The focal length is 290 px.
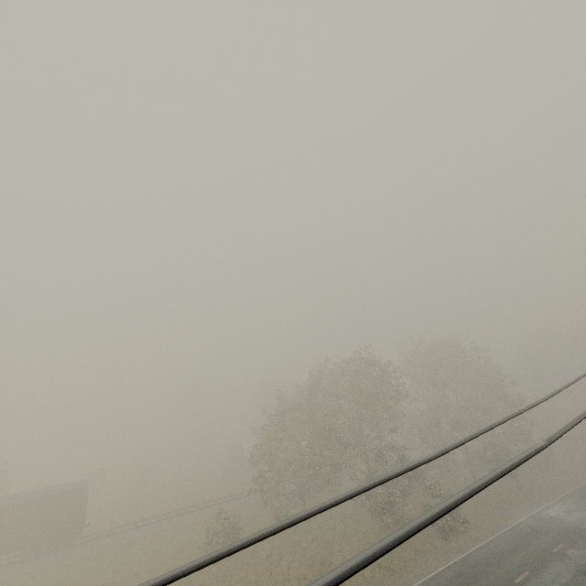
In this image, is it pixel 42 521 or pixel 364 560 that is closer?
pixel 364 560

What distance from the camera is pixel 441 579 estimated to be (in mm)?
18219

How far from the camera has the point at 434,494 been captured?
2562cm

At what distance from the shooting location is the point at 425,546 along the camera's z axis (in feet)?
73.2

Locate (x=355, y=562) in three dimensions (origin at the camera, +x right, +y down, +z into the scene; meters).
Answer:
(0.36, 1.53, 1.66)

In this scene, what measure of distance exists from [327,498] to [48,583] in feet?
80.3

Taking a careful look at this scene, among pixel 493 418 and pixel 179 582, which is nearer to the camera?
pixel 179 582

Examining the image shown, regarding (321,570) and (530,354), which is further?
(530,354)

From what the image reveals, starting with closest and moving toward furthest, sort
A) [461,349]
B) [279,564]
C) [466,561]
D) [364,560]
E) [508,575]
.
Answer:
[364,560], [508,575], [466,561], [279,564], [461,349]

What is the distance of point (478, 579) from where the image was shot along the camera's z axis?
1783cm

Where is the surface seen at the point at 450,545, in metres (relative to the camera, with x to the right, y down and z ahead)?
(11.67, 18.64, 21.66)

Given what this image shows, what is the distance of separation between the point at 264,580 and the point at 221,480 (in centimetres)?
2729

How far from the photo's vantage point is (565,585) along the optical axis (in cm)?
1669

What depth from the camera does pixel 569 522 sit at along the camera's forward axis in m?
23.2

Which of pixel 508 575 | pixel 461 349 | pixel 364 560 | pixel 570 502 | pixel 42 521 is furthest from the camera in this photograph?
pixel 461 349

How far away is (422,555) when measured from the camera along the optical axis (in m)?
21.2

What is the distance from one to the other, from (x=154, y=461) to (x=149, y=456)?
583 centimetres
